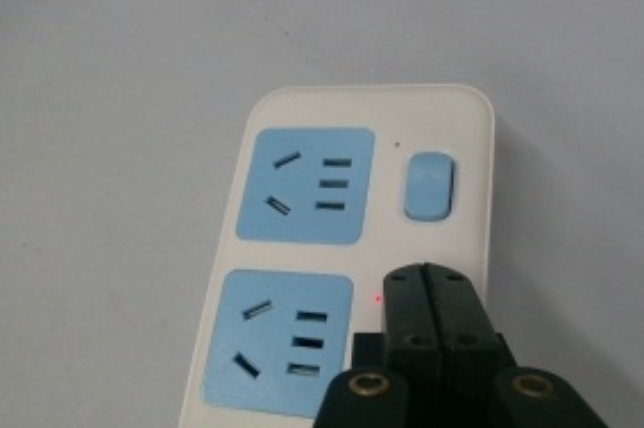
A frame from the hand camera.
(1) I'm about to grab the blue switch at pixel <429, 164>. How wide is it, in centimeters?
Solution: 1.1 cm
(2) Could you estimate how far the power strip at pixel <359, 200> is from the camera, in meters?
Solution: 0.125 m
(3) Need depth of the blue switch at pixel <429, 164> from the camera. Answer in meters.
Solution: 0.124 m
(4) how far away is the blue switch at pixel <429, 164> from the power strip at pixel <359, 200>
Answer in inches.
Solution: 0.8 in
